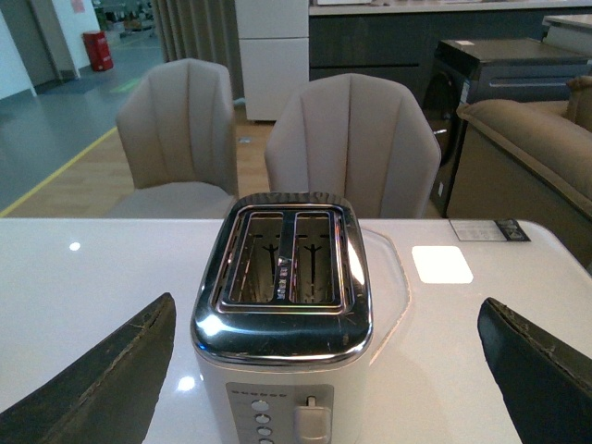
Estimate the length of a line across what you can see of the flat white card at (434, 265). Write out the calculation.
Physical size ~ 9.2 cm
Endpoints: (415, 265), (467, 265)
Size in the image = 467 - 415 = 52 px
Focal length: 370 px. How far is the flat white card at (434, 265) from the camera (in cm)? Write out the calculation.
Depth = focal length * physical size / size in the image = 370 * 9.2 / 52 = 65.5 cm
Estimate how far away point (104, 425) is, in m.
0.069
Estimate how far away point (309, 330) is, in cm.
28.0
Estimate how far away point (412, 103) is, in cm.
106.5
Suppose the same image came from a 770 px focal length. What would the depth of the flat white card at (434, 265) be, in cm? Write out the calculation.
Depth = focal length * physical size / size in the image = 770 * 9.2 / 52 = 136.2 cm
